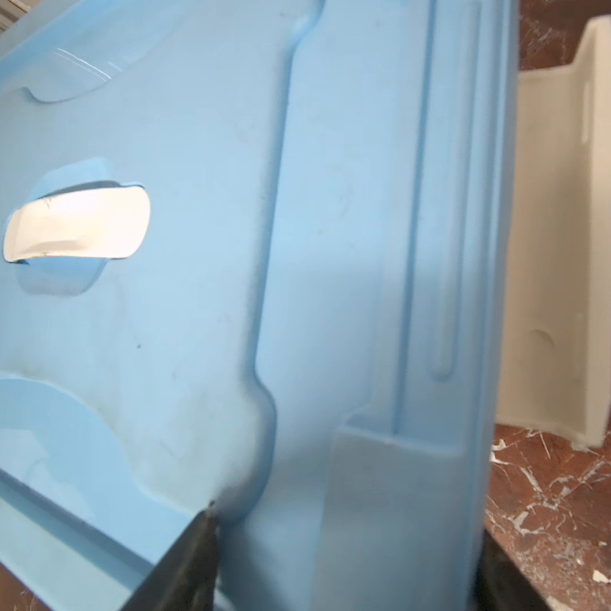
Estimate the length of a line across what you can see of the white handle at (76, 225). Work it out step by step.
Physical size ~ 2.6 cm
Opposite edges: (75, 191), (77, 257)
Size in the image = sqrt((77 - 75)**2 + (257 - 191)**2) = 66 px
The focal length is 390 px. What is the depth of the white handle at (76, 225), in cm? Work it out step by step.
Distance = focal length * physical size / size in the image = 390 * 2.6 / 66 = 15.4 cm
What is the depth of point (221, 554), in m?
0.094
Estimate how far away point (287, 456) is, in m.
0.089
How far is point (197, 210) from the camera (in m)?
0.119
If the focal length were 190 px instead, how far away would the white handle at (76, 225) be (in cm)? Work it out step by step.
Distance = focal length * physical size / size in the image = 190 * 2.6 / 66 = 7.5 cm
